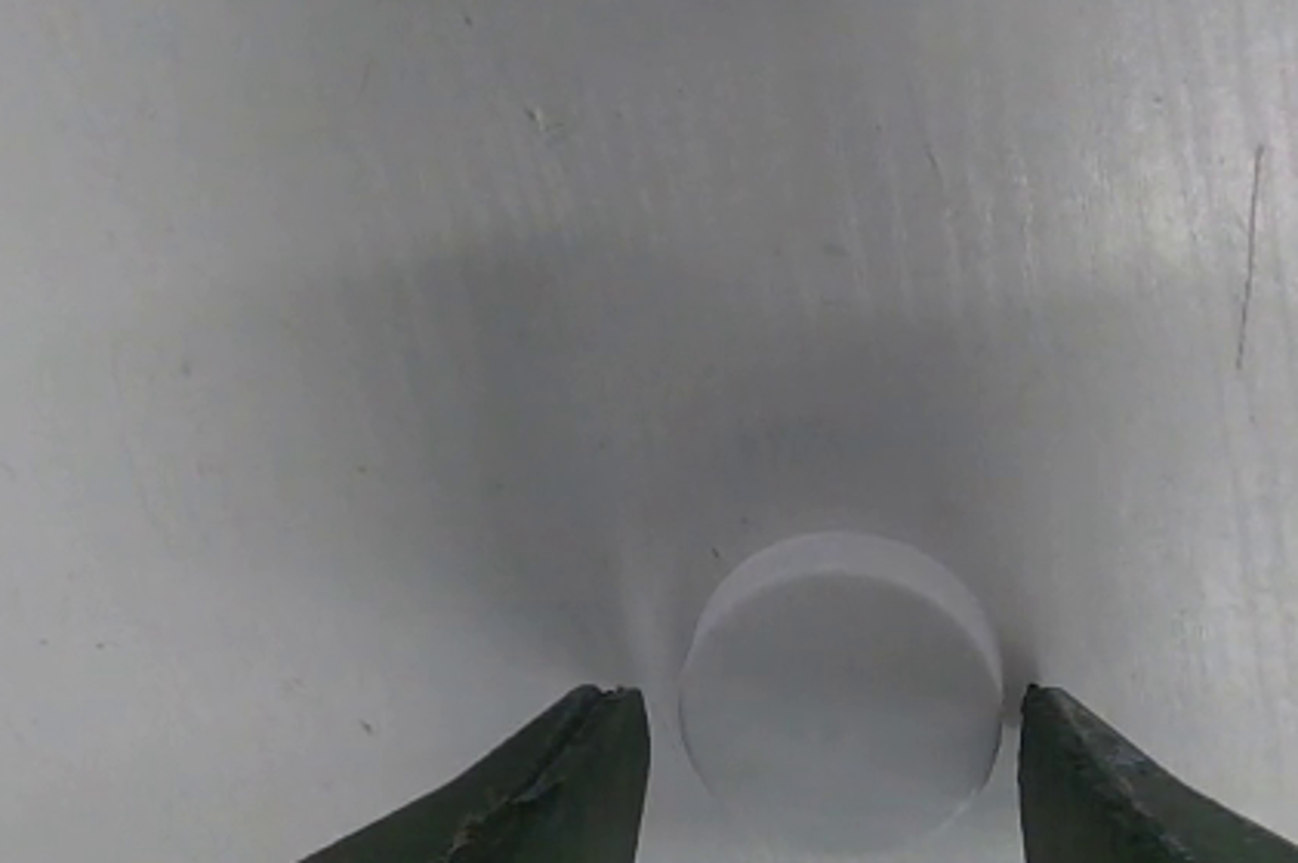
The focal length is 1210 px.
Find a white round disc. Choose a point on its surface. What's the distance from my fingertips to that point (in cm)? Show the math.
Where the fingertips would meet: at (825, 710), depth ≈ 14.9 cm
White round disc: at (846, 682), depth ≈ 14.2 cm
Ahead = object depth − fingertip depth = 14.2 − 14.9 = -0.7 cm
Right of the fingertips ≈ 0.2 cm
Down from the fingertips ≈ -0.4 cm
Total distance = √(ahead² + right² + down²) = √((-0.7)² + 0.2² + (-0.4)²) = 0.8 cm
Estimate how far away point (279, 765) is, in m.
0.17
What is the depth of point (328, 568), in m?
0.16
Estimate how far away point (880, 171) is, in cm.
13.3
